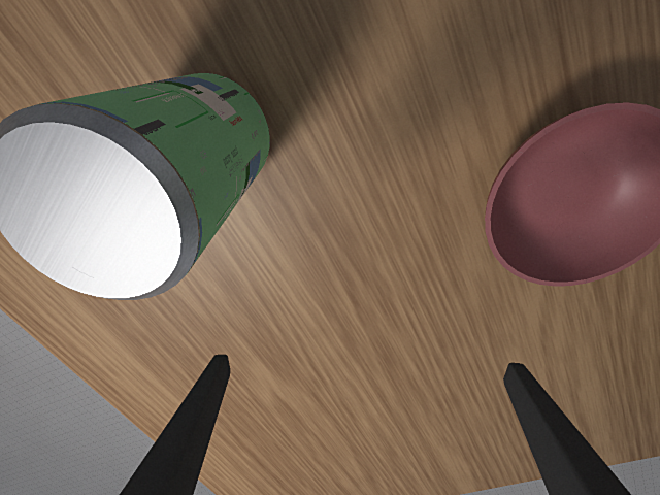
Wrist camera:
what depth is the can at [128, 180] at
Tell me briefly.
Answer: The can at [128, 180] is at a depth of 10.2 centimeters.
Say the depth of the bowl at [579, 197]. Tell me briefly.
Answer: From the lens, the bowl at [579, 197] is about 21.9 centimeters away.
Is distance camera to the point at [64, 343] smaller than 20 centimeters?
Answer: no
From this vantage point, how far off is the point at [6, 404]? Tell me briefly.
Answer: The z-distance from the camera to the point at [6, 404] is 141.2 centimeters.
